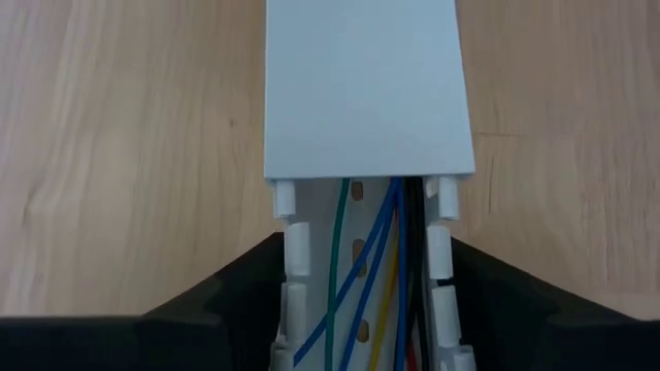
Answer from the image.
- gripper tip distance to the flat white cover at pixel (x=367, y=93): 5.2cm
